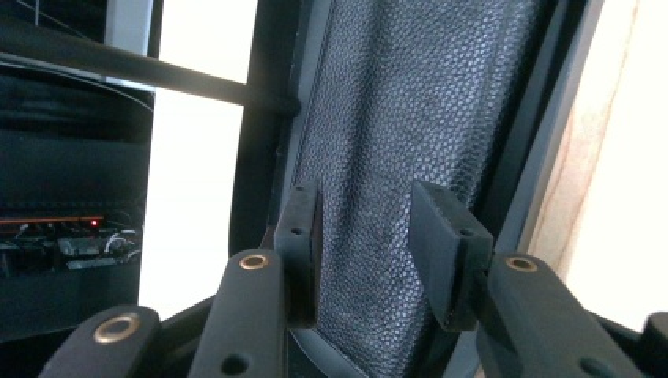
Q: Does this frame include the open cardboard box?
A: no
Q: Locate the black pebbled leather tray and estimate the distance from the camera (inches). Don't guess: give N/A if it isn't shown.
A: x=426, y=111, 5 inches
